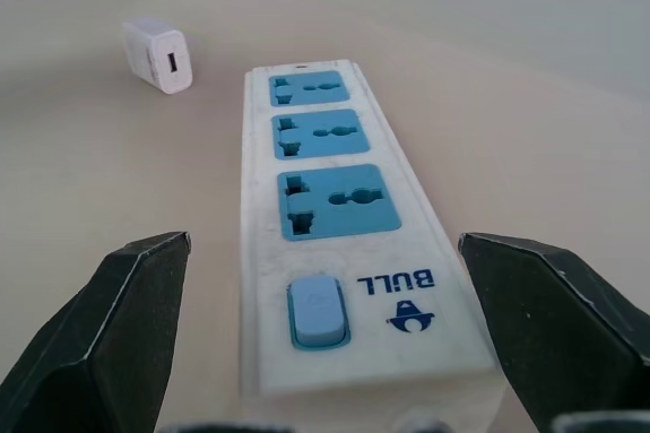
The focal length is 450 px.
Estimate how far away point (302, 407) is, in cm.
8.3
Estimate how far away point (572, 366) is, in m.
0.066
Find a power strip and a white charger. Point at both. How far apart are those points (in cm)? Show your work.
Power strip: pixel (329, 222), depth ≈ 12.5 cm
White charger: pixel (158, 55), depth ≈ 26.9 cm
Difference across the image ≈ 13.0 cm
Depth difference = 26.9 - 12.5 = 14.4 cm
Distance = √(difference across the image² + depth difference²) = √(13.0² + 14.4²) = 19.4 cm
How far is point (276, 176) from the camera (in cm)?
14.2
